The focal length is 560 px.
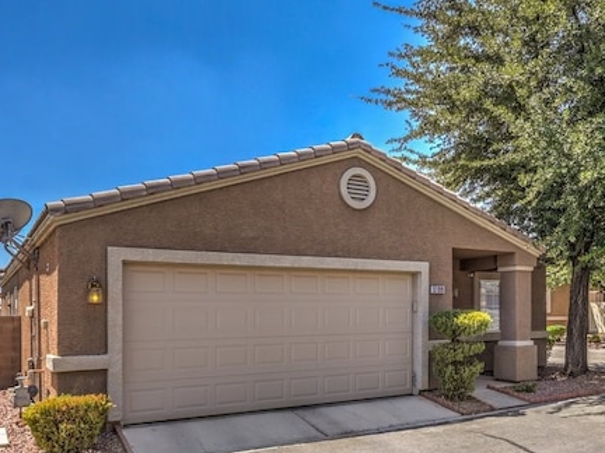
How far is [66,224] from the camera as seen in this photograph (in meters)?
7.64

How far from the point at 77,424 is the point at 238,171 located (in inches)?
158

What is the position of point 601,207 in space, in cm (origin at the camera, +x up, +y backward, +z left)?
(38, -1070, -594)

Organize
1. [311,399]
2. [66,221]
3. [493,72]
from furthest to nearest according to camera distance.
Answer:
1. [493,72]
2. [311,399]
3. [66,221]

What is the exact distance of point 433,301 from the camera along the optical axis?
33.4 ft

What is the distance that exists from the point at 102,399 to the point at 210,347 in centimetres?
180

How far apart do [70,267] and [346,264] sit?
4.15 m

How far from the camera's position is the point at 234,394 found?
8.57m

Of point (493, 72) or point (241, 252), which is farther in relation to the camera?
point (493, 72)

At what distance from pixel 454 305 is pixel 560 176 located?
3.90m

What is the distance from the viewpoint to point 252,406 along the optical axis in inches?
342

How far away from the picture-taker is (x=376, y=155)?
387 inches

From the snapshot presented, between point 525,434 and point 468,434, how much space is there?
824 millimetres

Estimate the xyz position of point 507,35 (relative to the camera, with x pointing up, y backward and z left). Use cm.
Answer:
(417, -1208, -448)

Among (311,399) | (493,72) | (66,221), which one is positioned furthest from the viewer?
(493,72)

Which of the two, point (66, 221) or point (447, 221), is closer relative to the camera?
point (66, 221)

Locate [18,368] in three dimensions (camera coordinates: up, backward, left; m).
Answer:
(-3.09, -12.69, 6.11)

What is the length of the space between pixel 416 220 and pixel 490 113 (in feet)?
12.5

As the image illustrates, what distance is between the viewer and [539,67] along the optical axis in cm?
1100

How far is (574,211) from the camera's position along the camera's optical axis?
10359mm

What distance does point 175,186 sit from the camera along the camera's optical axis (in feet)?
26.8

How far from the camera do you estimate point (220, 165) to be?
8607mm

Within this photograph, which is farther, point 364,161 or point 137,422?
point 364,161
